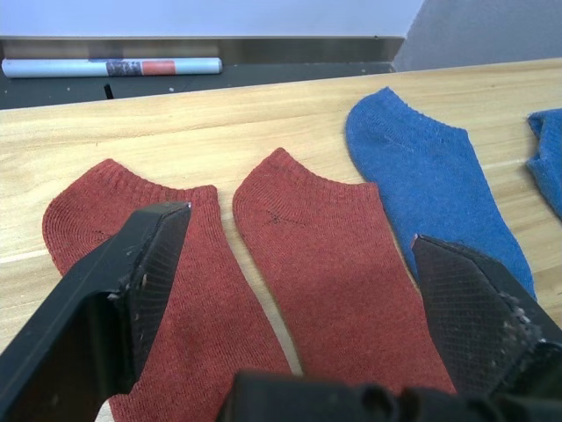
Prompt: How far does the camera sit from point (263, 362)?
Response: 0.149 metres

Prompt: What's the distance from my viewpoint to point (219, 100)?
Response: 0.226 metres

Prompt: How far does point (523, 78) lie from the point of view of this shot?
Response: 0.277 metres

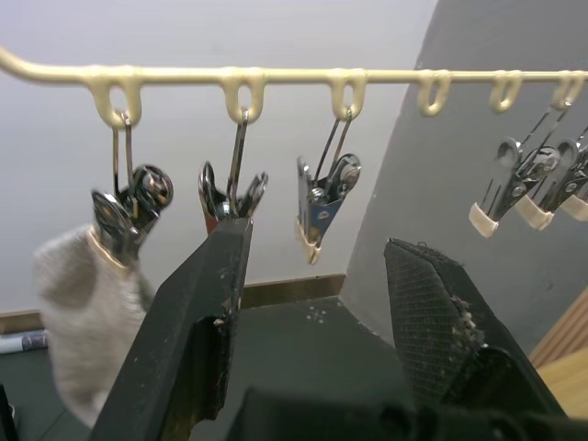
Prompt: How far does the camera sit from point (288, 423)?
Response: 0.050 metres

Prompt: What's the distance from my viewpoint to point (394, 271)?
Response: 0.099 metres

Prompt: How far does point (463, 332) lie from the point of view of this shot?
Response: 0.065 metres

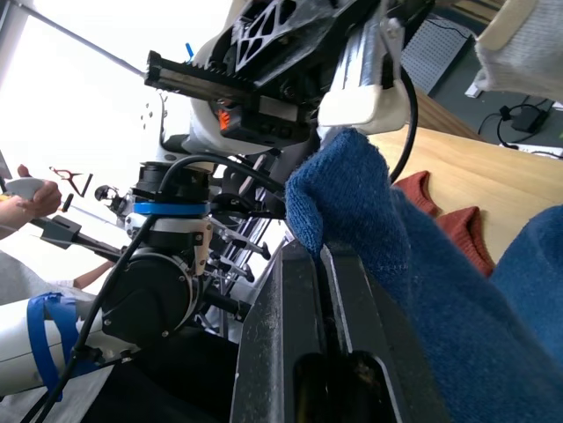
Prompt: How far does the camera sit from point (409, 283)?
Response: 0.107 metres

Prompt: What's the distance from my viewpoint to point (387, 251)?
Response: 0.104 metres

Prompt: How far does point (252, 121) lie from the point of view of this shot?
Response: 0.145 metres

